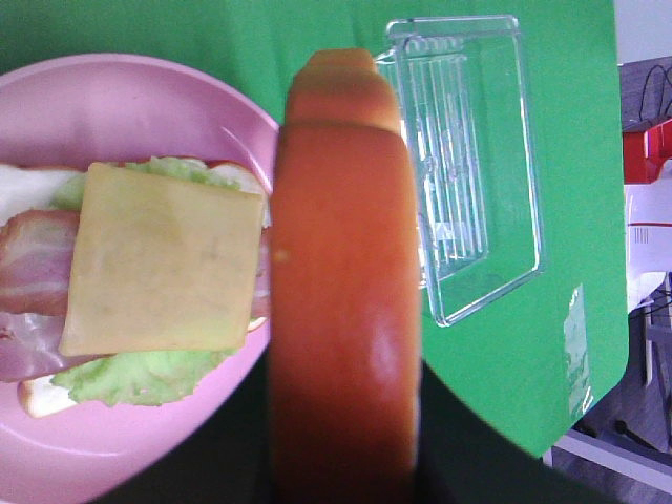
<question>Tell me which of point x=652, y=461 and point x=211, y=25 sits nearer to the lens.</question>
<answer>point x=211, y=25</answer>
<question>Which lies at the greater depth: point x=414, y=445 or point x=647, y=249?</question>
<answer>point x=647, y=249</answer>
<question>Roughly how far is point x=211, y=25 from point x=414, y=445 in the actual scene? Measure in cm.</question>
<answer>26.8 cm</answer>
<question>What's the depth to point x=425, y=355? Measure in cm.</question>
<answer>41.4 cm</answer>
